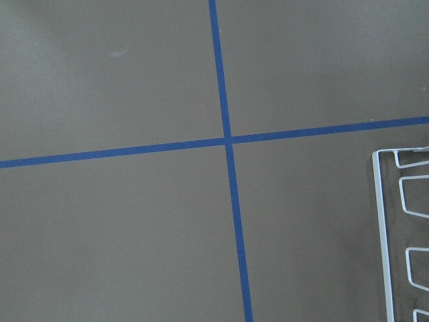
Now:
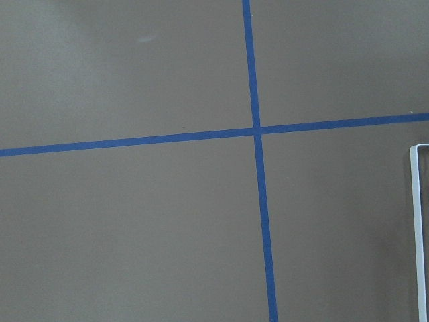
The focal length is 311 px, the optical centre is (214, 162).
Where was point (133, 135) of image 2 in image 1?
[107, 147]
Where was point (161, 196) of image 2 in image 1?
[136, 206]
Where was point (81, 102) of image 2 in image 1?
[55, 116]
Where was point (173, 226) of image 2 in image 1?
[148, 236]
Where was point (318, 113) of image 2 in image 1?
[286, 123]
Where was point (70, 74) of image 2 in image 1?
[43, 88]
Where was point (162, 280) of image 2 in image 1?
[138, 290]
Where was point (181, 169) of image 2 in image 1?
[155, 179]
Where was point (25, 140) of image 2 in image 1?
out of view
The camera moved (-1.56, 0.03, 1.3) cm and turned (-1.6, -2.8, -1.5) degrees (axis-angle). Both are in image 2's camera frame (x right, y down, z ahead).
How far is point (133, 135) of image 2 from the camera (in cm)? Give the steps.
Match in image 1: (107, 147)
Lens distortion: small
With the camera's turn undone = (107, 147) rotated by (1.6, 2.8, 1.5) degrees = (124, 136)
Shift in x = 124 - 133 = -9 px, too small to triangulate
Depth by eye ≈ 42.5 cm
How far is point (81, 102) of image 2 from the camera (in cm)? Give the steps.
Match in image 1: (55, 116)
Lens distortion: small
With the camera's turn undone = (55, 116) rotated by (1.6, 2.8, 1.5) degrees = (74, 104)
Shift in x = 74 - 81 = -7 px, too small to triangulate
Depth by eye ≈ 43.5 cm
